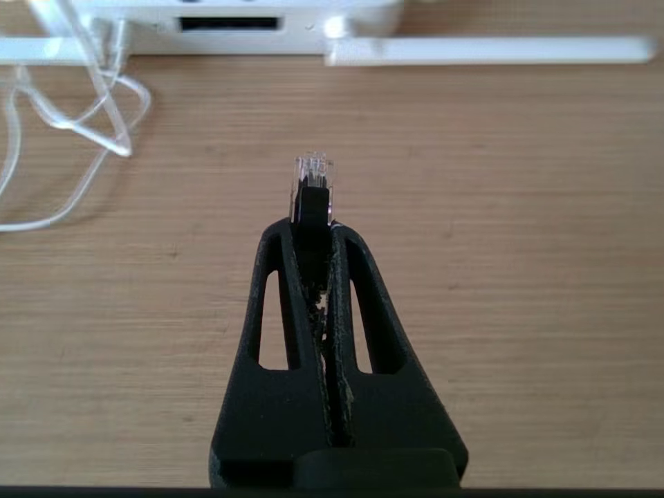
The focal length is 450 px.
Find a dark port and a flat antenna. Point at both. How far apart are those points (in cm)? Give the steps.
Dark port: at (230, 23), depth: about 24.3 cm
Flat antenna: at (486, 48), depth: about 24.8 cm
Difference in the image plane: about 14.2 cm
Depth difference = 24.8 - 24.3 = 0.5 cm
Straight-line distance = sqrt(difference in the image plane^2 + depth difference^2) = sqrt(14.2^2 + 0.5^2) = 14.2 cm
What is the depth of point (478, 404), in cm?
19.3
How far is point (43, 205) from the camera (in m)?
0.239
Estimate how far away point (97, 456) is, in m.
0.194
